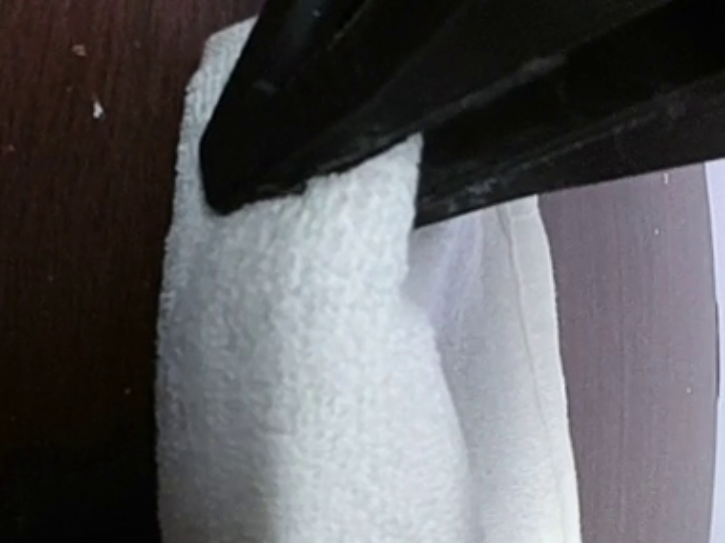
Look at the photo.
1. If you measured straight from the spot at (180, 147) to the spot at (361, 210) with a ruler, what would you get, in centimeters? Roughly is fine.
About 4 centimeters
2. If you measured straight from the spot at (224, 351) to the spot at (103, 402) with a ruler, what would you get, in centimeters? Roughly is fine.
About 3 centimeters
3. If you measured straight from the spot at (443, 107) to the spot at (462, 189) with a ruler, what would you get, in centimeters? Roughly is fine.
About 2 centimeters
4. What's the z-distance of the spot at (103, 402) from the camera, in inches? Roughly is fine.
About 3 inches
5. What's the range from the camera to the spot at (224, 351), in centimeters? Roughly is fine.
About 7 centimeters
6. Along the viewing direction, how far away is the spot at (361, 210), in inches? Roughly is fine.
About 3 inches
